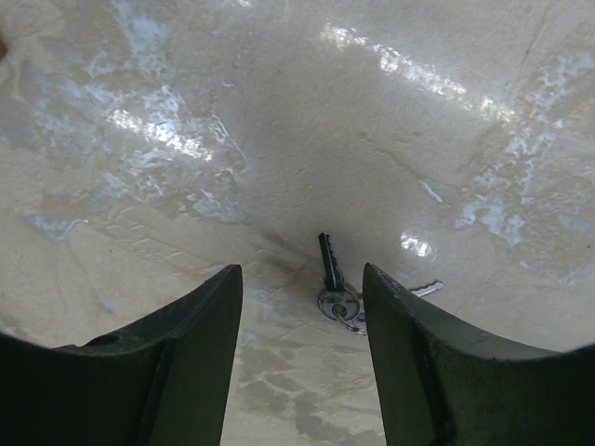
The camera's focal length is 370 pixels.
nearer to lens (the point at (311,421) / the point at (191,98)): point at (191,98)
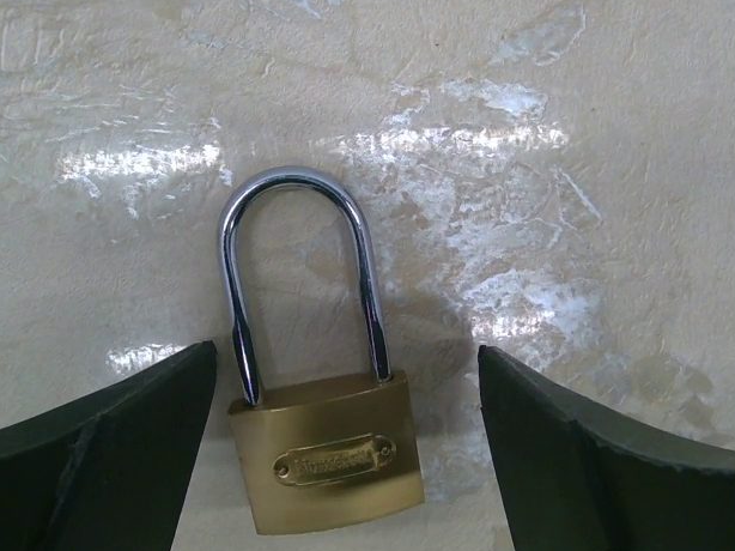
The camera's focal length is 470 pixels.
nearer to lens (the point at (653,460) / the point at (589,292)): point at (653,460)
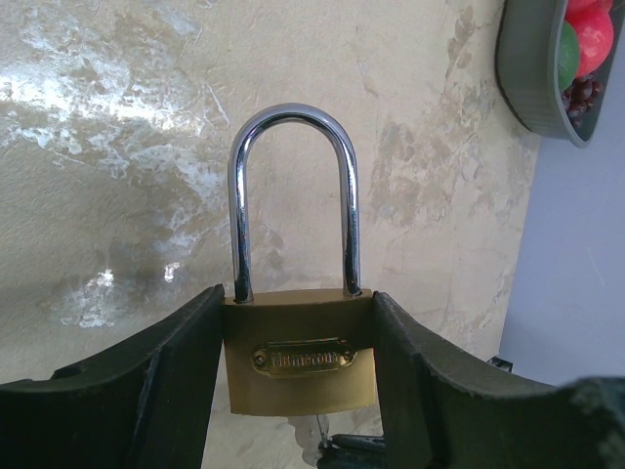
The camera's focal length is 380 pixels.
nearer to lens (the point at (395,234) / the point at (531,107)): point at (395,234)
